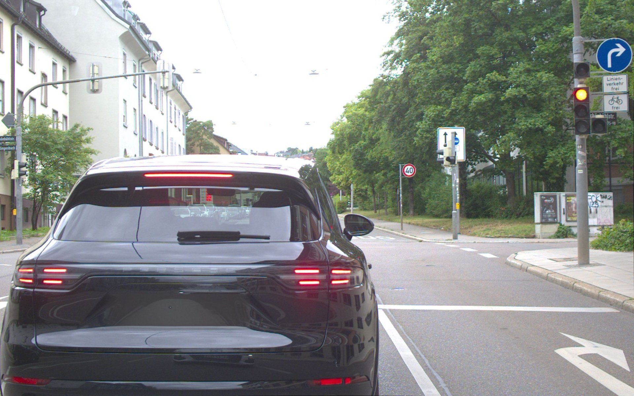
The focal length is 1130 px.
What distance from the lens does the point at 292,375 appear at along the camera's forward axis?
5320 millimetres

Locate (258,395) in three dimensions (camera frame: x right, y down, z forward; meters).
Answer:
(-0.26, 0.93, 5.25)

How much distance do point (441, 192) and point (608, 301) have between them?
56996 millimetres

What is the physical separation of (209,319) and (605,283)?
1212 cm

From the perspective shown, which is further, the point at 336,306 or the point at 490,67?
the point at 490,67

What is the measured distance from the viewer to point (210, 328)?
210 inches

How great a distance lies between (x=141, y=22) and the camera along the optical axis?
245 feet

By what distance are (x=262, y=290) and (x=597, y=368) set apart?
5.05 metres

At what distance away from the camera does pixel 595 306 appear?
14720 millimetres

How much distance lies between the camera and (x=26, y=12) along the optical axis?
176 ft

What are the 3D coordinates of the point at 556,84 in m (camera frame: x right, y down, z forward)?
(8.57, -3.84, 40.08)

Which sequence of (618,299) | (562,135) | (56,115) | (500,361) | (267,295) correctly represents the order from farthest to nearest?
(56,115) → (562,135) → (618,299) → (500,361) → (267,295)

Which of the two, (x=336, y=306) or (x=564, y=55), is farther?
(x=564, y=55)

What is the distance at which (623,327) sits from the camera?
12.5 m

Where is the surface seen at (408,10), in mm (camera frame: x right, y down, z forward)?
(4482, -8773, 54250)

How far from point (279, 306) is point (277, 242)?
30cm

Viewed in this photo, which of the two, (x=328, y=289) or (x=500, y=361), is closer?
(x=328, y=289)

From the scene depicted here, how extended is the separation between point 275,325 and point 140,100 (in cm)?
6884

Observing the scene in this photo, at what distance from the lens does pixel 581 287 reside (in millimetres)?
16711

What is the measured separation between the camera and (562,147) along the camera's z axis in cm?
4329

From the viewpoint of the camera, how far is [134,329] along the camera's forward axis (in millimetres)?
5275

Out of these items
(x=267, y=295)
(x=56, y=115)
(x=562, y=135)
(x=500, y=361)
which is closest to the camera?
(x=267, y=295)

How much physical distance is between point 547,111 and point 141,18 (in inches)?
1486
